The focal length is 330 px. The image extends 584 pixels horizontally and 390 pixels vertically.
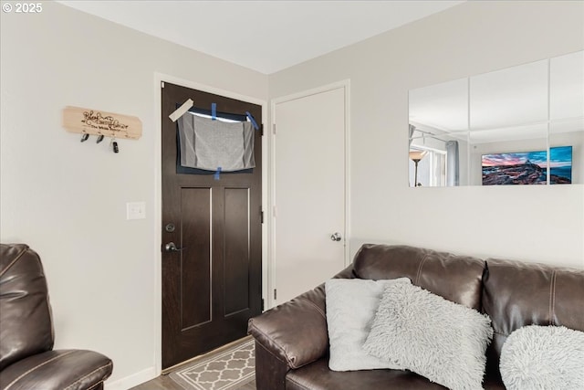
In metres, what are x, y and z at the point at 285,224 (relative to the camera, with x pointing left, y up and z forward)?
(0.06, -0.26, 2.97)

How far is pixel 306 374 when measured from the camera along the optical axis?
4.85 ft

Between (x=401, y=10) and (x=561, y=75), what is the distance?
3.10 feet

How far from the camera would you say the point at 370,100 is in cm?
239

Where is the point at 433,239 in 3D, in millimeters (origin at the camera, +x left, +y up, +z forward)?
(-894, -282, 2098)

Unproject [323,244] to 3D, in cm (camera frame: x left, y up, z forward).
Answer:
(-25, -40, 268)

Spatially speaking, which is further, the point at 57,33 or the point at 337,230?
the point at 337,230

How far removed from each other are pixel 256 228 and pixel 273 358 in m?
1.56

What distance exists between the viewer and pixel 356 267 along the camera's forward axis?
2.05 metres

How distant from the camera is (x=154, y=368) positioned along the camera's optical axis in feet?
7.67

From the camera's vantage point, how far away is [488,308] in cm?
158

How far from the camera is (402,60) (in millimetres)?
2238

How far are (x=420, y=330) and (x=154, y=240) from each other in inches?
71.1

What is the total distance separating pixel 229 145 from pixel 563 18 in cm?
225

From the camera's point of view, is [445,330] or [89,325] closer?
[445,330]

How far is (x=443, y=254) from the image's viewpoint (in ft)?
6.10

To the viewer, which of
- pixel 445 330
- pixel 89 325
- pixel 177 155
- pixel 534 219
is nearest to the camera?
pixel 445 330

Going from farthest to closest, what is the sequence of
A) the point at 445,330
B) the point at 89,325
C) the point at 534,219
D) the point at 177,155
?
the point at 177,155 > the point at 89,325 > the point at 534,219 > the point at 445,330

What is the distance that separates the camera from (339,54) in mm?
2588

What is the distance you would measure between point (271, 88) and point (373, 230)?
64.8 inches

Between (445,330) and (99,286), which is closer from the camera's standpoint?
(445,330)

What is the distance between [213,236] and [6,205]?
131cm

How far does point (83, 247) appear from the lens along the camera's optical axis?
2.05m
